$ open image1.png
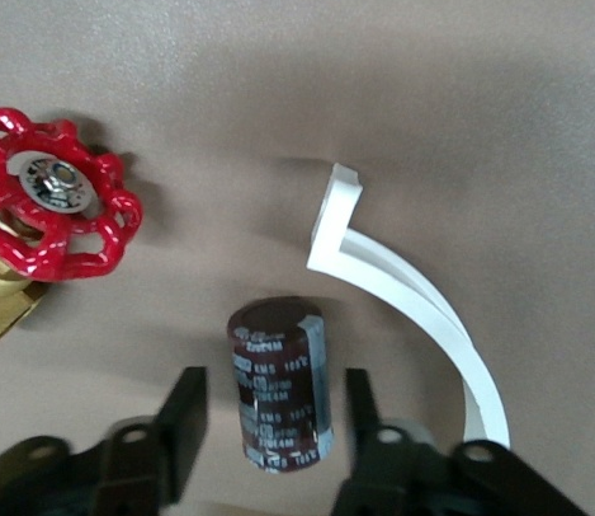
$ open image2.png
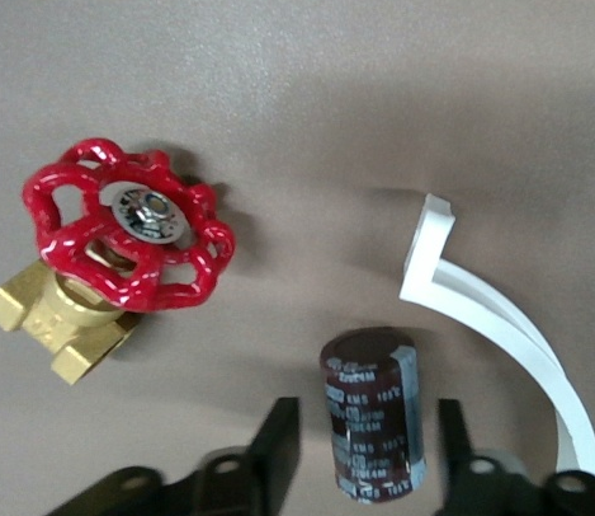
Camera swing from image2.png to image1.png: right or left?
Right
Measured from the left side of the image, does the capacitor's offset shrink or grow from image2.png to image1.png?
Shrink
